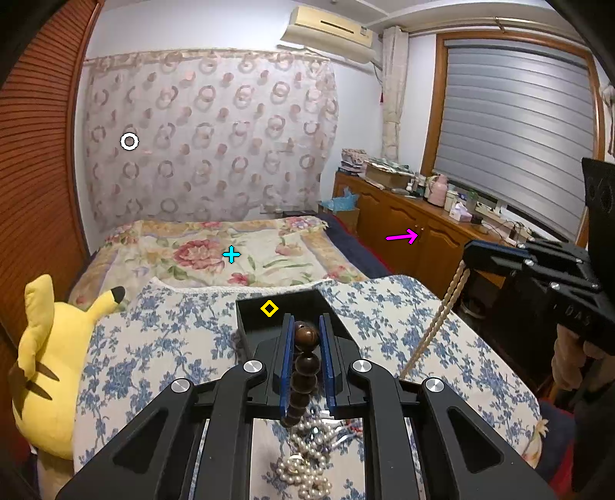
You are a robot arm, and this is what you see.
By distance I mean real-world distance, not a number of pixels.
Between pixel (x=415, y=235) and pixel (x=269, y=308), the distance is 1.435 m.
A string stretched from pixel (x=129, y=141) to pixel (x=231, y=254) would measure 1.441 m.
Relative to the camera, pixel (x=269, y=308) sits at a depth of 0.345 m.
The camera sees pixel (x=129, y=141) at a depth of 1.309 m.
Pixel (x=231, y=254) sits 1.080 m from the camera.
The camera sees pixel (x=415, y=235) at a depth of 1.507 m.
